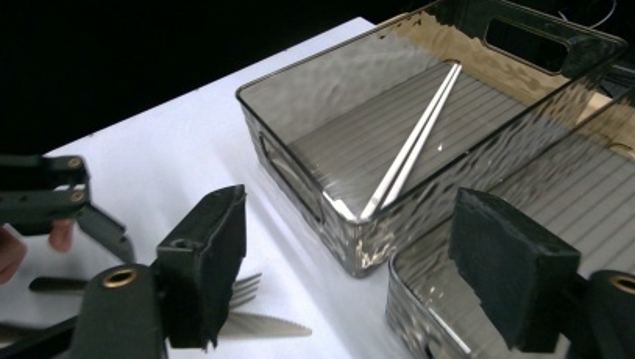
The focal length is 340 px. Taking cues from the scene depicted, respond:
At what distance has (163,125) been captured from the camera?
37.2 cm

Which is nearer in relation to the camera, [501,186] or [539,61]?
[501,186]

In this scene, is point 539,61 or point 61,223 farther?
point 539,61

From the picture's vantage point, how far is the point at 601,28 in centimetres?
126.7

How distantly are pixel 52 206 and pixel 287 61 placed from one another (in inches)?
12.37

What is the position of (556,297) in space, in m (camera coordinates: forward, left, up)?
(0.067, -0.047, -0.023)

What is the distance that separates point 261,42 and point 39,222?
1.332 feet

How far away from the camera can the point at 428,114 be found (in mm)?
332

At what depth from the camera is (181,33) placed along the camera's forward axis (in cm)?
45.2

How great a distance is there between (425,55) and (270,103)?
0.19 m

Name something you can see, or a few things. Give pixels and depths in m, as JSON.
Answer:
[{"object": "chopsticks", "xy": [412, 149], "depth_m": 0.305}]

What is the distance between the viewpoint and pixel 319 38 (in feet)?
1.49

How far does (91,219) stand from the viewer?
18.4 centimetres

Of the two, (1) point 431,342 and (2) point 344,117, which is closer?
(1) point 431,342

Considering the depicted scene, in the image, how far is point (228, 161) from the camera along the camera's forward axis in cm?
32.4

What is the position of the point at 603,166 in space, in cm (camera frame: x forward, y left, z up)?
(27.4, -23.1, 1.1)

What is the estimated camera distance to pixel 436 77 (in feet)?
1.22

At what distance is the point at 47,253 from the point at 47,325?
0.07 meters
